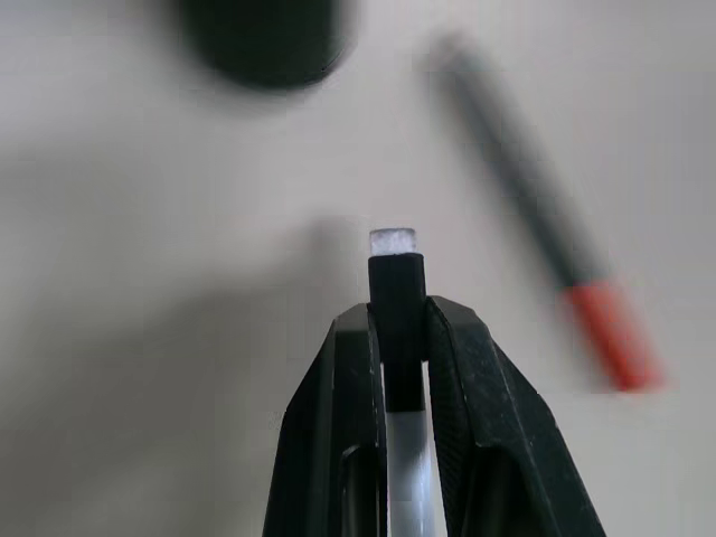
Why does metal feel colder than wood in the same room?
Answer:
Metal conducts heat away from your skin faster than wood does.
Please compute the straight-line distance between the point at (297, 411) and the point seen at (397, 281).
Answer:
39 mm
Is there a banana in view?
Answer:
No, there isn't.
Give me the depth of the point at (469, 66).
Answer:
169 mm
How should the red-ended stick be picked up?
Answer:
Grip it gently across its narrow width, near the middle.
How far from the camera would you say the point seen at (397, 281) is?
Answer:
97 mm
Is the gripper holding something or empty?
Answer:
Holding something
